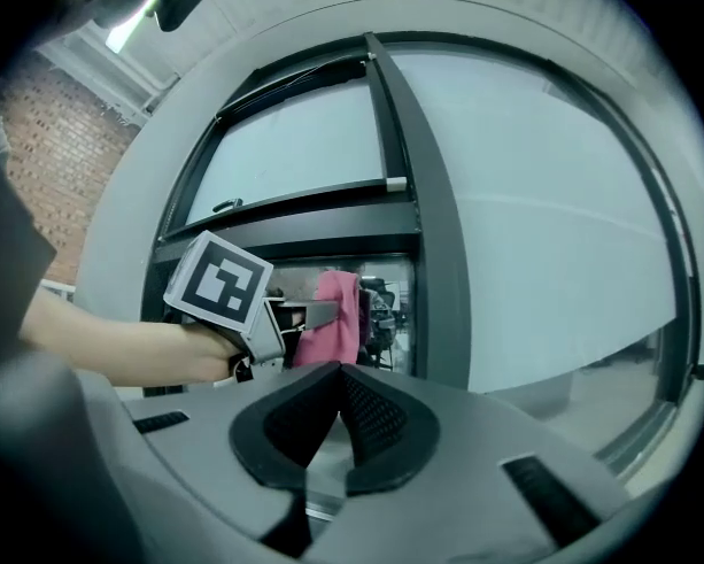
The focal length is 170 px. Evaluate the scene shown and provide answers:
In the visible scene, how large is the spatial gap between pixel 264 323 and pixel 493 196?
1.616 ft

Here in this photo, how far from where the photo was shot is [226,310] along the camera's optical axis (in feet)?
0.372

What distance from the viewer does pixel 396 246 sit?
0.315 m

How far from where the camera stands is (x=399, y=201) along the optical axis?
290mm

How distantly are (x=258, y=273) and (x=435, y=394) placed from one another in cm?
14.7

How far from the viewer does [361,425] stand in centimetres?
8.3

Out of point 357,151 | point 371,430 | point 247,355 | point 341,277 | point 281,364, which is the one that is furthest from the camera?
point 357,151

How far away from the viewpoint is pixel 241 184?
48.3cm

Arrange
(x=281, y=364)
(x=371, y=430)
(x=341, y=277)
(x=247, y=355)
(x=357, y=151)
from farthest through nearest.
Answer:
(x=357, y=151) → (x=341, y=277) → (x=281, y=364) → (x=247, y=355) → (x=371, y=430)

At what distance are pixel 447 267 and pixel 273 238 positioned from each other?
306mm

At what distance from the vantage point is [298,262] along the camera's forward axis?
0.408 m

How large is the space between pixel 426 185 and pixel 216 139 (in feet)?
3.438

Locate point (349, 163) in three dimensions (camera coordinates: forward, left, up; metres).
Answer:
(0.408, 0.003, 0.316)

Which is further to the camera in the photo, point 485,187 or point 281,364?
point 485,187

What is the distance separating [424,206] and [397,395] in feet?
0.863

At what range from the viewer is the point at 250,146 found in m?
0.523

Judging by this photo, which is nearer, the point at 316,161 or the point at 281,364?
the point at 281,364

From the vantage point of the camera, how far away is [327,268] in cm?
39.2

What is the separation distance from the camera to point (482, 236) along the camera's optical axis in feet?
1.024

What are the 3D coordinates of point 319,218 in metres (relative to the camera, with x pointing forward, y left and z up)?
(0.301, 0.058, 0.116)

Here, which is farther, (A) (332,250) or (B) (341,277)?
(A) (332,250)

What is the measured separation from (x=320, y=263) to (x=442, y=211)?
0.271 metres

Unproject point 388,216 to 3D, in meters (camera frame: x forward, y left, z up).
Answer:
(0.277, -0.062, 0.109)
